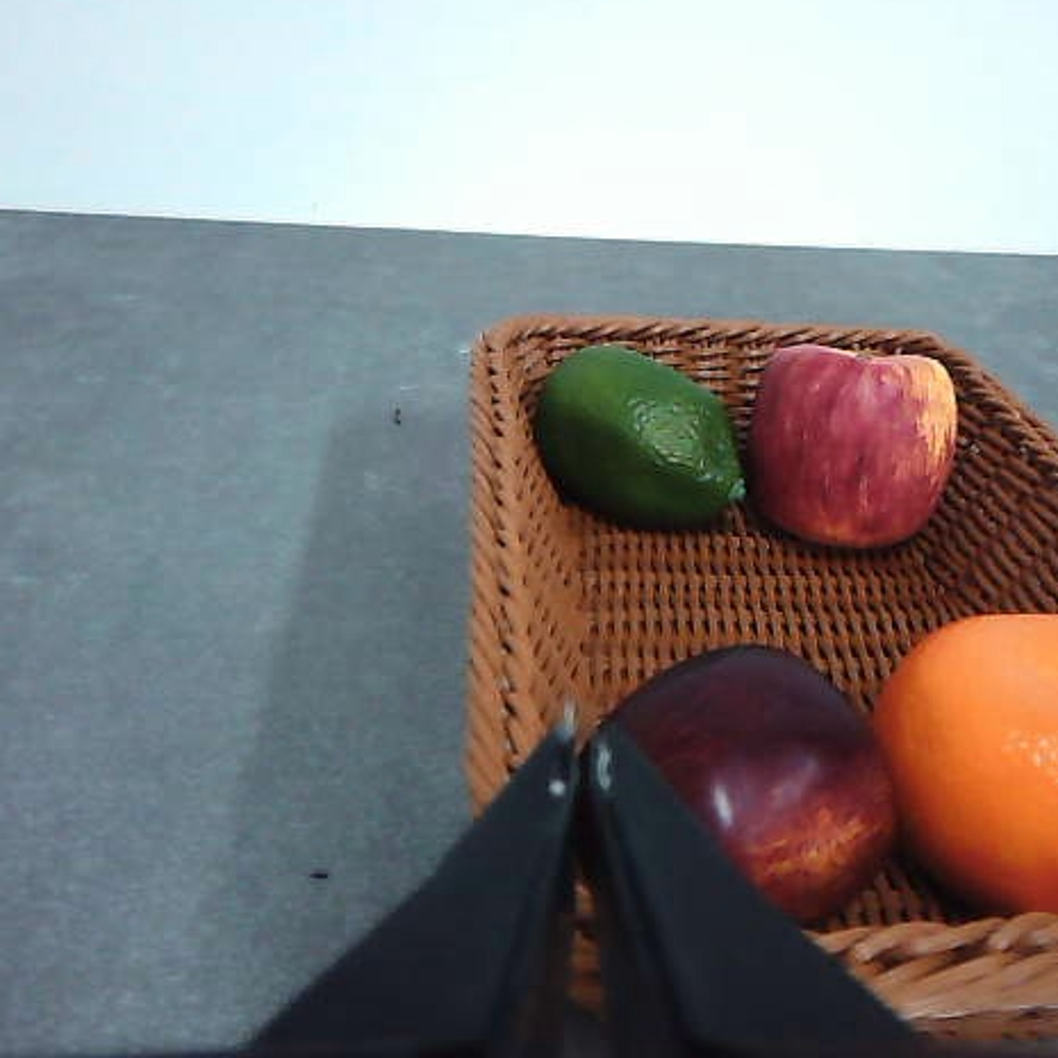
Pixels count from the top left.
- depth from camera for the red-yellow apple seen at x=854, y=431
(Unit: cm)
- 33.7 cm.
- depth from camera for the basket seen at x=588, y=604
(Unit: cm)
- 34.0 cm.
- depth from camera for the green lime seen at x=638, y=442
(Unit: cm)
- 35.3 cm.
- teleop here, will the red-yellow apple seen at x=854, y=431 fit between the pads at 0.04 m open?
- No.
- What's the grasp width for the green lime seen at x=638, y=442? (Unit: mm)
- Maybe 57 mm.
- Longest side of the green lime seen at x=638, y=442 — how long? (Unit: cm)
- Roughly 8.1 cm at its longest.
